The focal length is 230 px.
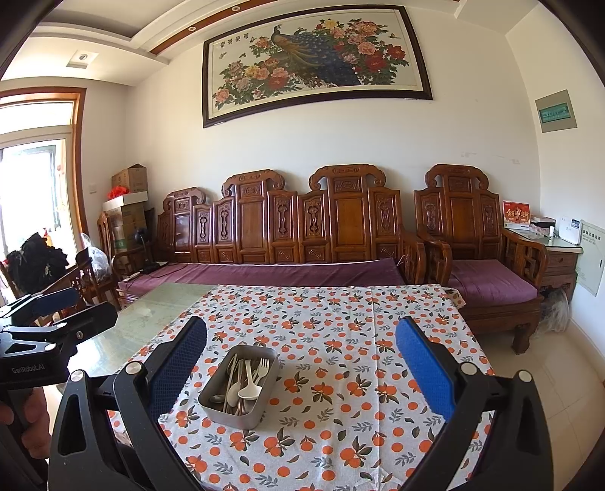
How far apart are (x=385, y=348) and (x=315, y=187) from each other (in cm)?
124.1

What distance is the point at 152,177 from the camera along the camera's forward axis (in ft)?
6.305

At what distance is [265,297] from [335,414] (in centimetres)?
58.6

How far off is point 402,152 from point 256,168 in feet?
3.507

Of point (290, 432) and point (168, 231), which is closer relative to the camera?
point (290, 432)

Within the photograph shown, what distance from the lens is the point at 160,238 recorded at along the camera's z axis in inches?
76.90

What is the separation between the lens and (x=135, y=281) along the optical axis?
1447 mm

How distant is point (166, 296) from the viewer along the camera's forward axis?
38.12 inches

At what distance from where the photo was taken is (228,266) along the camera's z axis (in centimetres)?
166.3

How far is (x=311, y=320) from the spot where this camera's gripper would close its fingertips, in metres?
0.617

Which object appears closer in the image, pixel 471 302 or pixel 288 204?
pixel 471 302

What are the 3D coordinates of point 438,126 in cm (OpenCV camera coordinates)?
(96.4, -90.5, 124.8)

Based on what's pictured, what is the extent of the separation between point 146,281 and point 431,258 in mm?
1891

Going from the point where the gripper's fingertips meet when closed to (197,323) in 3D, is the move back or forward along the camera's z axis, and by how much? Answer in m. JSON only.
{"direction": "back", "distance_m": 0.026}

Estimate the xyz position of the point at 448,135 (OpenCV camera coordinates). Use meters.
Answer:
(1.041, -0.850, 1.244)

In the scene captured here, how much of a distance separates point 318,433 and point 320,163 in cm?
155.6

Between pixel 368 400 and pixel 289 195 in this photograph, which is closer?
pixel 368 400

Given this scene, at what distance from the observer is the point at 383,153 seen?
1.416 m

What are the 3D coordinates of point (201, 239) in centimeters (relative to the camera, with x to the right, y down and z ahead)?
(-83.3, -12.9, 182.8)

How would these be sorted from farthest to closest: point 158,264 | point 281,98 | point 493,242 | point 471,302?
point 158,264, point 281,98, point 493,242, point 471,302

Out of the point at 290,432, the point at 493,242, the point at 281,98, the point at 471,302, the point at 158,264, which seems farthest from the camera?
the point at 158,264

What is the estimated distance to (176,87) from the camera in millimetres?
1589

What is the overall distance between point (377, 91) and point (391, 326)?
153.1 cm

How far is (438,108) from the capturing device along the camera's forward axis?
120.4 centimetres

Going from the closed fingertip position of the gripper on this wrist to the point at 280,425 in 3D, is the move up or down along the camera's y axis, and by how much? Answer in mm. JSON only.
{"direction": "down", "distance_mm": 290}

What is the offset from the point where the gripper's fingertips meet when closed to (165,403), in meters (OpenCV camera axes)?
(-0.055, 0.022, -0.063)

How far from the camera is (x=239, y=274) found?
1464 millimetres
